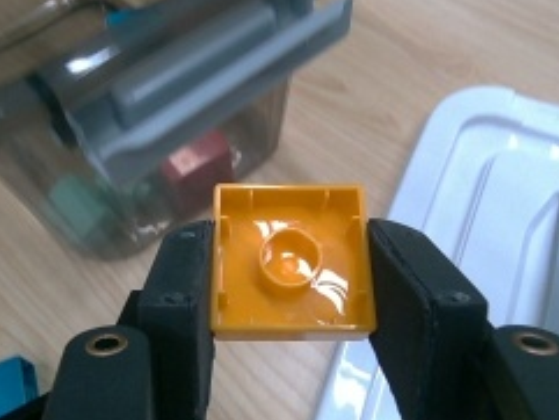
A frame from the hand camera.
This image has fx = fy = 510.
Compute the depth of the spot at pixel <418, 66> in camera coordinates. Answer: 30.7 centimeters.
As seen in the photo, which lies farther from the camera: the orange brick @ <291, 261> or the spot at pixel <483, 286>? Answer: The spot at pixel <483, 286>.
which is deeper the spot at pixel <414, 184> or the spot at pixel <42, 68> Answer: The spot at pixel <414, 184>.
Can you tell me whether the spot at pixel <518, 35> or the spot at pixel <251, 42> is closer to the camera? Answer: The spot at pixel <251, 42>.
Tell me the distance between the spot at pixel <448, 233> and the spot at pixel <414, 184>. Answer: 2.9 centimeters.
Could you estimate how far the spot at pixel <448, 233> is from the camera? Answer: 24.0 centimeters.
